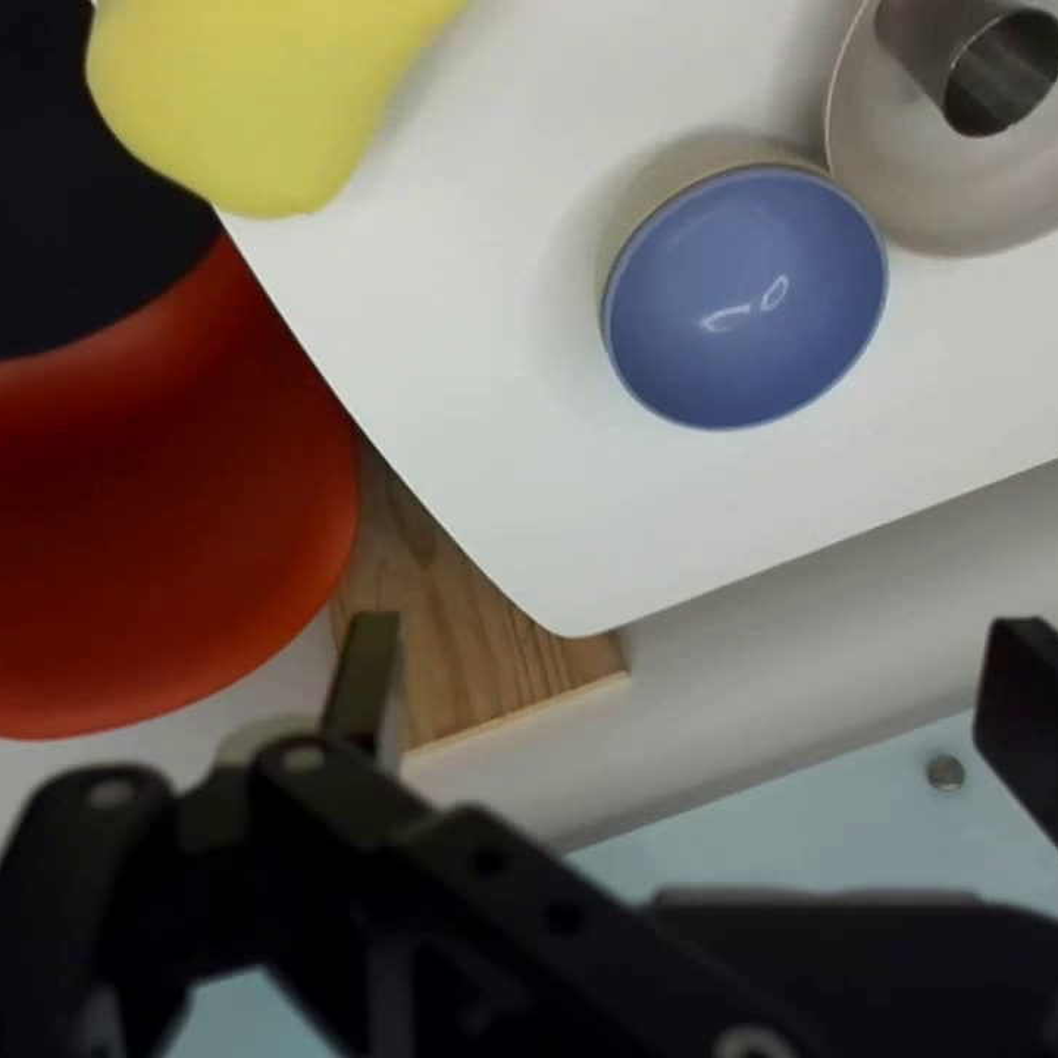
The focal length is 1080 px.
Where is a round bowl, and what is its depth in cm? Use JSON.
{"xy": [750, 301], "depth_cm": 62.5}
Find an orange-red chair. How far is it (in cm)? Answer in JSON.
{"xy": [137, 559], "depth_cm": 87.7}
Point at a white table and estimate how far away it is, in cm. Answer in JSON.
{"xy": [492, 340], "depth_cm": 66.8}
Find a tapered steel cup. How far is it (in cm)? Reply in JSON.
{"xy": [973, 62], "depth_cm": 49.3}
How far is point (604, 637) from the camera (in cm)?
96.3
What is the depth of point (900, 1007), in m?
0.084
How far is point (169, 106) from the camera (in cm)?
45.9
